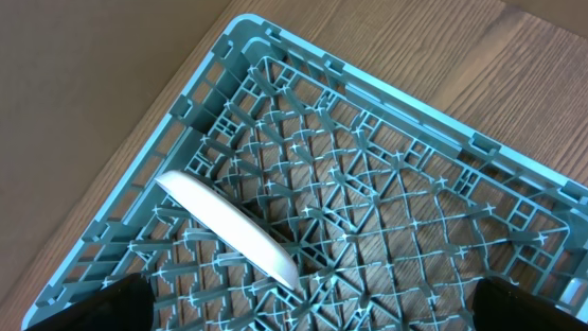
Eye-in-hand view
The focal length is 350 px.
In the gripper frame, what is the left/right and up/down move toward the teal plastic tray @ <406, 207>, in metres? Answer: Shift 0.117 m to the right and 0.157 m down.
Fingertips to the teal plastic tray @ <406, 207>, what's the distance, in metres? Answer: My estimate: 0.364 m.
